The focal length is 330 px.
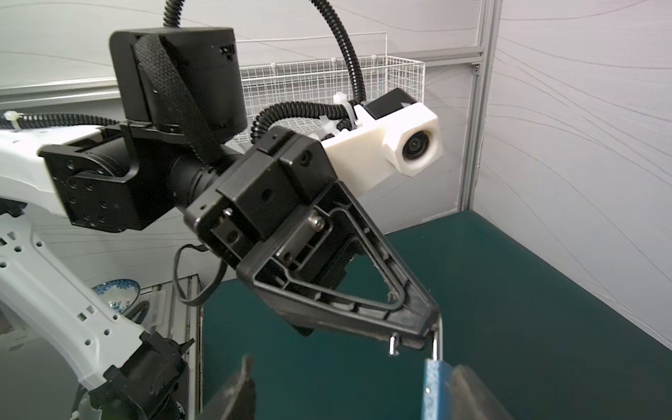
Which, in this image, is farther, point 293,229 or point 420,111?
point 420,111

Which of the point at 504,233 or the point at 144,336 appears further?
the point at 504,233

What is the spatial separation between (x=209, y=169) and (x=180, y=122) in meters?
0.029

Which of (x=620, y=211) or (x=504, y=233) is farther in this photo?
(x=504, y=233)

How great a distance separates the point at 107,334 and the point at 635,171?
79.2cm

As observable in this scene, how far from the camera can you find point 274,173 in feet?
0.497

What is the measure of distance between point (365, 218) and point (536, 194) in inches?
28.06

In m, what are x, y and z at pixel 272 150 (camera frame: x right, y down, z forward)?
(-0.029, -0.027, 0.156)

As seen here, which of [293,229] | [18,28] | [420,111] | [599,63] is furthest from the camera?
[599,63]

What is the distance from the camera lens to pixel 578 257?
2.139 ft

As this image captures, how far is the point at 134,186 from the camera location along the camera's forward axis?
198 millimetres

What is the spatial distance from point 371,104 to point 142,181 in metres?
0.145

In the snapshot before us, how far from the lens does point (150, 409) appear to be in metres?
0.403

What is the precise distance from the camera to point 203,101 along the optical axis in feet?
0.611

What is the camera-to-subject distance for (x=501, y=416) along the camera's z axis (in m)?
0.074

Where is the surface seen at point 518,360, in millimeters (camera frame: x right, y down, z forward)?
(297, 227, 525)

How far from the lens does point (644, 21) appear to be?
1.516 feet

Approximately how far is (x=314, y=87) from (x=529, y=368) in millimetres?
595

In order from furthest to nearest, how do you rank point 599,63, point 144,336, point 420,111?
point 599,63
point 144,336
point 420,111

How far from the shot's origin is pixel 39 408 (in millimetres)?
522

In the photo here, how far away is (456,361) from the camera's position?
532mm

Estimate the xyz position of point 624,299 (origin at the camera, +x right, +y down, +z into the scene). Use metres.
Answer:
(0.530, 0.155, 0.580)

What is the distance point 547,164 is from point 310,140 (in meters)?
0.697
